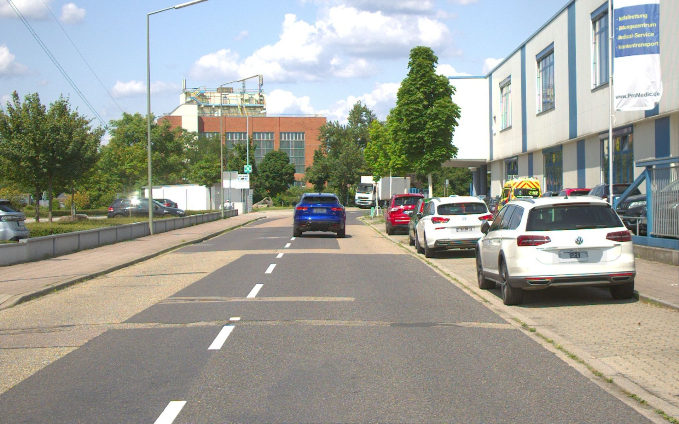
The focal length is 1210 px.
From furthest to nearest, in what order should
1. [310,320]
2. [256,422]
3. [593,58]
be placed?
[593,58]
[310,320]
[256,422]

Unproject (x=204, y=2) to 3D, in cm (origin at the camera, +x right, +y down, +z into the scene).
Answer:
(-502, -773, 4589)

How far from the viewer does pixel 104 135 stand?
144 feet

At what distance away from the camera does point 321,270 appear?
79.2 ft

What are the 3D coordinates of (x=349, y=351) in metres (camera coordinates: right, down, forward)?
(0.12, 1.37, 11.58)

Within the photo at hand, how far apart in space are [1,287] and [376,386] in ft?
38.8

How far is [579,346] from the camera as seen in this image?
1256 centimetres

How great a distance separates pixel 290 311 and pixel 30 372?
214 inches

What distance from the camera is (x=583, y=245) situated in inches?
639

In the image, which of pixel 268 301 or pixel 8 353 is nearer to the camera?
pixel 8 353

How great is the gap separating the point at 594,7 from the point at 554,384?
47.3 m

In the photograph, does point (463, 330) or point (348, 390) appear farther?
point (463, 330)

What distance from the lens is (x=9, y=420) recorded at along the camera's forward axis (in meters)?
8.22

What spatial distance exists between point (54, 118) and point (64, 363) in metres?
27.5

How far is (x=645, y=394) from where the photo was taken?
966 centimetres

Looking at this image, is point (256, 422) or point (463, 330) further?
point (463, 330)

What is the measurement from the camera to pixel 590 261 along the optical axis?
16259 mm

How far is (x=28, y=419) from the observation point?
8.24m

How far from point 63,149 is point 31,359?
26.8 meters

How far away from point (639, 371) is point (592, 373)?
0.42 m

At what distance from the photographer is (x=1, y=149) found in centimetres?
4173

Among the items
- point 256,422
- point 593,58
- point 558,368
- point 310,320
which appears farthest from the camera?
point 593,58

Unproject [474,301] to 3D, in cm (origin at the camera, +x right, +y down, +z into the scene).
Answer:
(201, 137, 1771)
